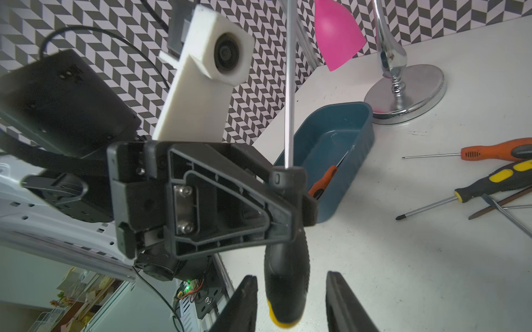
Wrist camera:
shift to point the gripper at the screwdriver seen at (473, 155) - 0.250 m right and 0.001 m up
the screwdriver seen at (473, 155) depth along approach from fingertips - 0.163 m
